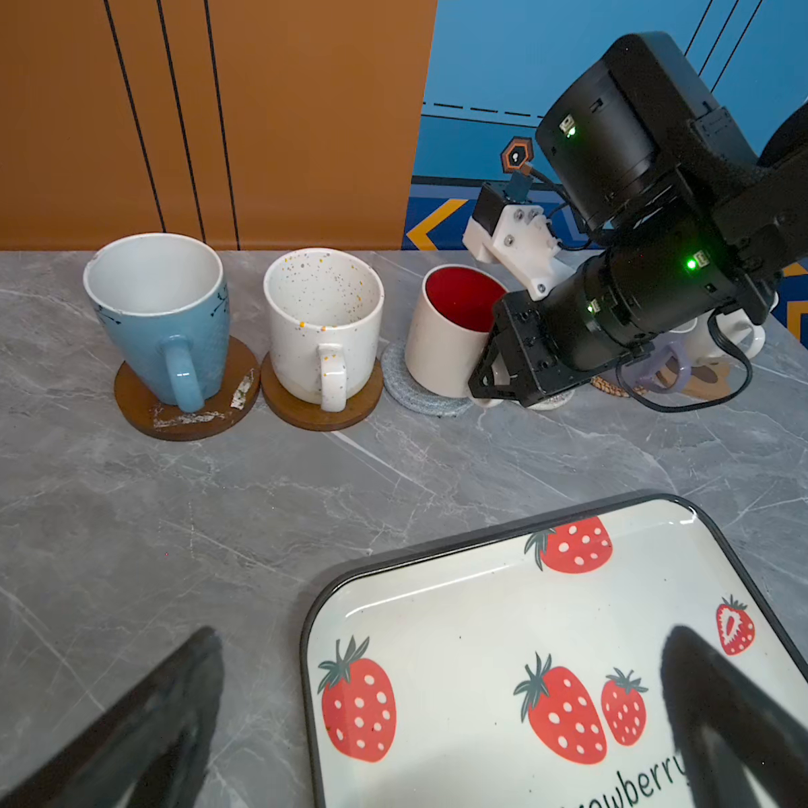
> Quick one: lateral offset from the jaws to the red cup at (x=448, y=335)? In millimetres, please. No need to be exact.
Best guess: 7 millimeters to the right.
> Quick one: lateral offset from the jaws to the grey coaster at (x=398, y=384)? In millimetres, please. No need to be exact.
Best guess: 39 millimeters to the left.
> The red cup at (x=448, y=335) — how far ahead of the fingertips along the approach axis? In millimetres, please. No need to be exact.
Something like 279 millimeters.
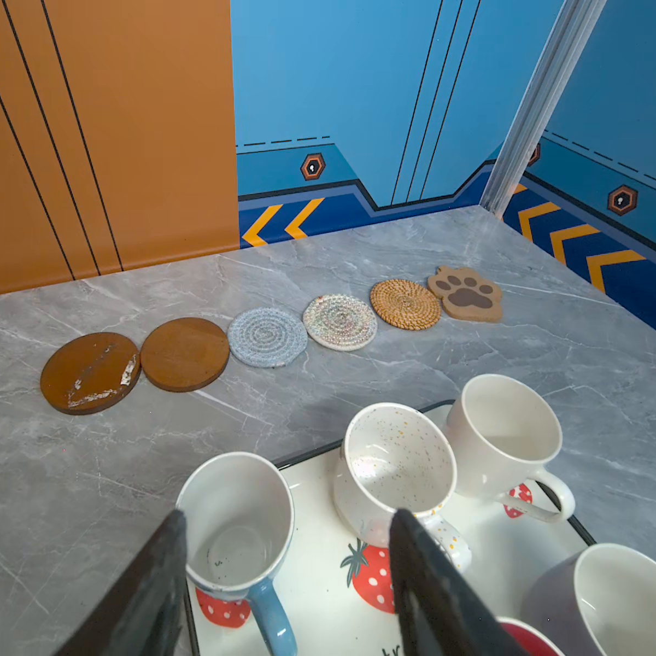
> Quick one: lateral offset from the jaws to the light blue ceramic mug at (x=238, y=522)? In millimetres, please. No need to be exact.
Best guess: 44 millimeters to the left.
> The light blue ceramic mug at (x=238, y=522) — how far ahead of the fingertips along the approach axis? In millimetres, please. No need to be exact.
Something like 161 millimeters.
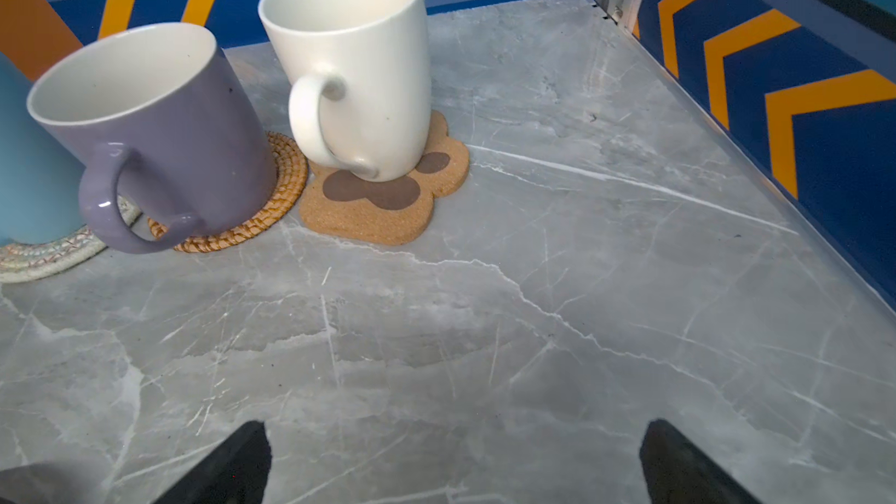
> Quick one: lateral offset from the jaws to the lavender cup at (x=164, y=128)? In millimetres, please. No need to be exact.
Best guess: 138 millimeters to the left.
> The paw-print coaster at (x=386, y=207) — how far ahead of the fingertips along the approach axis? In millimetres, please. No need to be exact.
Something like 157 millimeters.
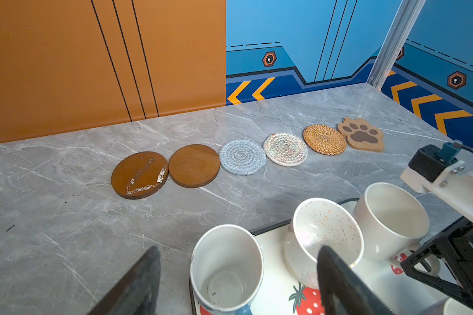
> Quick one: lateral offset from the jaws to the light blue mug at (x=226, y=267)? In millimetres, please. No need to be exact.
Best guess: 18 millimeters to the left.
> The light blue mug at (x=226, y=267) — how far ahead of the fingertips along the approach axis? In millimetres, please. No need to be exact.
Something like 141 millimeters.
